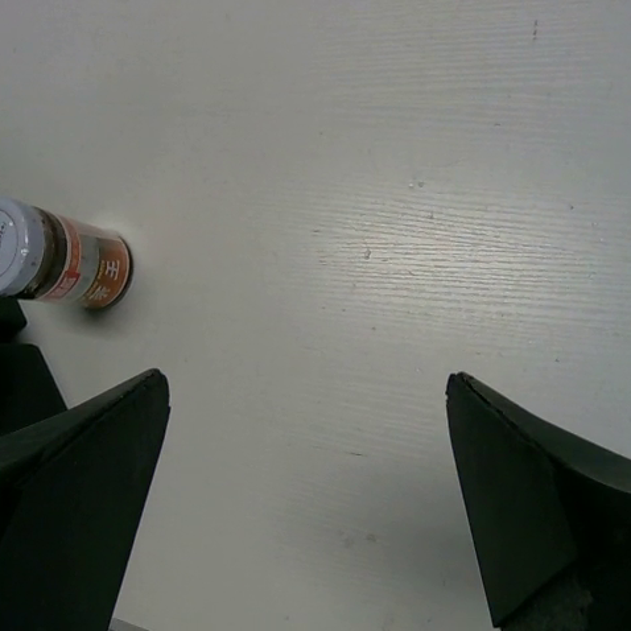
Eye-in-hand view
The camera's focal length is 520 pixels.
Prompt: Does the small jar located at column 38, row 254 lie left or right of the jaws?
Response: Left, that's it.

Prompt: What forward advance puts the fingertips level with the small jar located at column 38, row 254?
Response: 5.8 in along the approach axis.

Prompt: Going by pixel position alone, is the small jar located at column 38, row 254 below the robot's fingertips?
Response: No.

